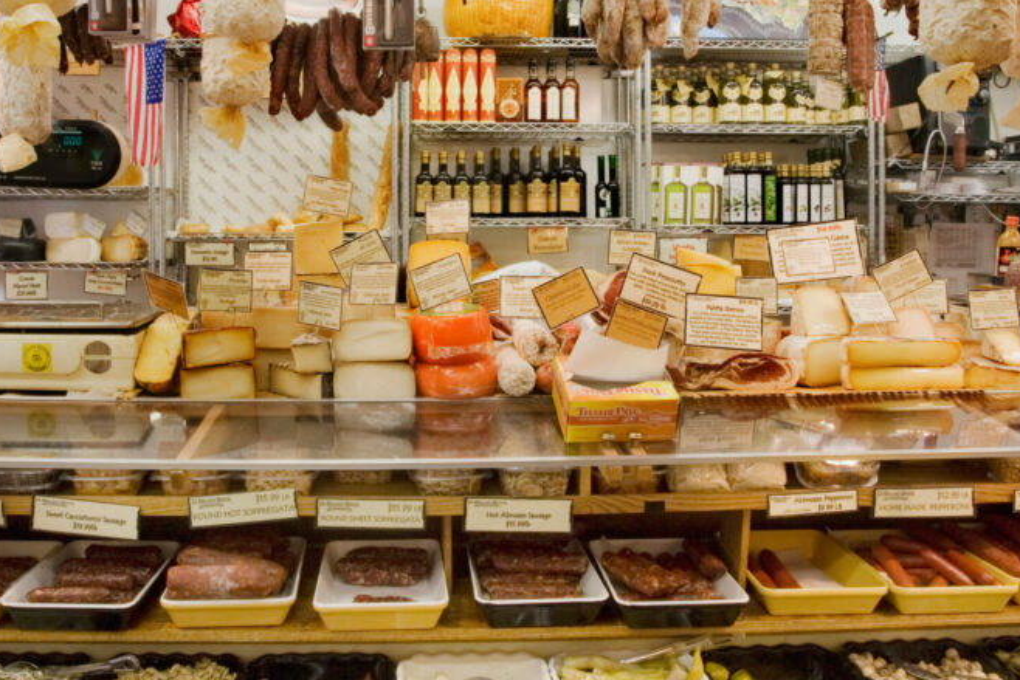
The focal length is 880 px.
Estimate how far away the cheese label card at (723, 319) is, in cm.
243.9
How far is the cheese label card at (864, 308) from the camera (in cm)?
262.5
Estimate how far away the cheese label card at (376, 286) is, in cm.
258.2
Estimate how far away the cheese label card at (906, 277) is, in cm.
283.6
